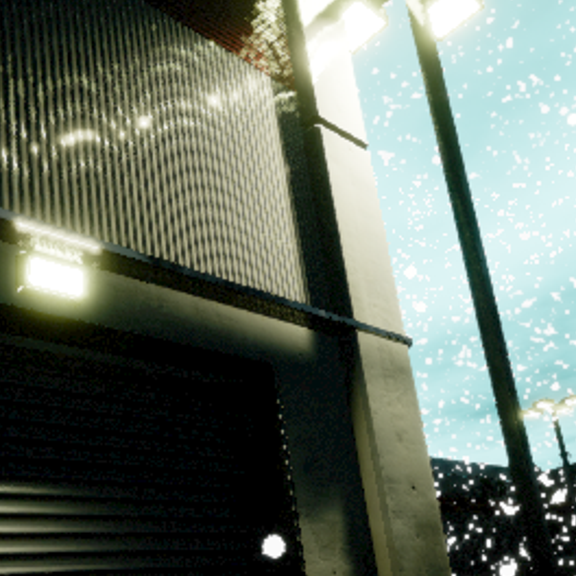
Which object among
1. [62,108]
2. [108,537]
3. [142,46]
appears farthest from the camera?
[142,46]

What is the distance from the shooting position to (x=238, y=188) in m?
7.21

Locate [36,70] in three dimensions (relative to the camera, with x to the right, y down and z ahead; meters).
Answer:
(-2.02, -1.65, 5.86)

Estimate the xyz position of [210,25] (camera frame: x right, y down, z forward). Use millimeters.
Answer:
(-866, -2606, 8018)

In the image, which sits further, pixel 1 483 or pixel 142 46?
pixel 142 46

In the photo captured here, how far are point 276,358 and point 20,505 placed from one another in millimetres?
2834

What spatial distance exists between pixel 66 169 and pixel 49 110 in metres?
0.50

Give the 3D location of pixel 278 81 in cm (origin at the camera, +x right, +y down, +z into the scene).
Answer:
(-17, -218, 859)

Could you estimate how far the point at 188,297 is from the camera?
6040 mm

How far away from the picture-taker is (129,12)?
7084 millimetres

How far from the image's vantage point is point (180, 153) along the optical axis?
6764 millimetres

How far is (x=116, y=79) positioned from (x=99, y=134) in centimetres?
70

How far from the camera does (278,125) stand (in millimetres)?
8221

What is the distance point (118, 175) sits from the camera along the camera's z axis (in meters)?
6.05

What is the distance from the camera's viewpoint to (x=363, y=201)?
850 centimetres

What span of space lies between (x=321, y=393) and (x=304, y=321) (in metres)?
0.72

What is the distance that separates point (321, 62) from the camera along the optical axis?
29.8 ft

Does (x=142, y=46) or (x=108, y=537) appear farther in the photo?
(x=142, y=46)

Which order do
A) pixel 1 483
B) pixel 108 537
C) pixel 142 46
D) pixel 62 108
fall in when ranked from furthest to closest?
pixel 142 46 > pixel 62 108 > pixel 108 537 > pixel 1 483

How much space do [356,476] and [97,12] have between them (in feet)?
15.9

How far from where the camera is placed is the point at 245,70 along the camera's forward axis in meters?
8.17

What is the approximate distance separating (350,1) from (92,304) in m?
6.65
